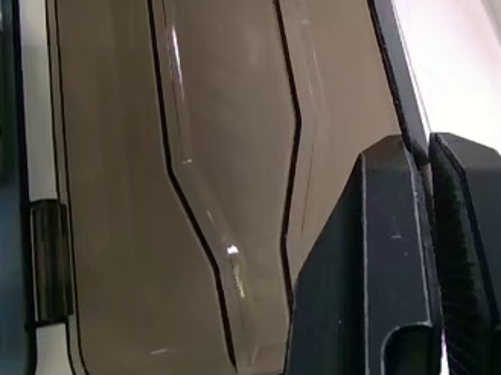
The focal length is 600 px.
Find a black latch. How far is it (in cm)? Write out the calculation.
Pixel: (49, 217)
Edge pixels: (47, 200), (54, 321)
Size in pixels = sqrt((54 - 47)^2 + (321 - 200)^2) = 121 px
Actual size: about 2.9 cm
Depth = focal length * actual size / size in pixels = 600 * 2.9 / 121 = 14.4 cm
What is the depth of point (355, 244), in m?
0.070
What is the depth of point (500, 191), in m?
0.075
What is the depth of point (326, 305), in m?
0.064
